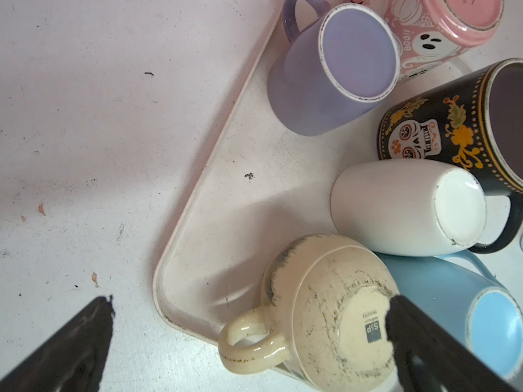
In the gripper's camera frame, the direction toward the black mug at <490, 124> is up.
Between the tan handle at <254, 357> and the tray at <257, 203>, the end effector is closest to the tan handle.
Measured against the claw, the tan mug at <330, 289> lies right.
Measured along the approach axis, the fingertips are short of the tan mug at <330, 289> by sixty-four millimetres.
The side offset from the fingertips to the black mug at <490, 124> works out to one hundred eighty millimetres to the right.
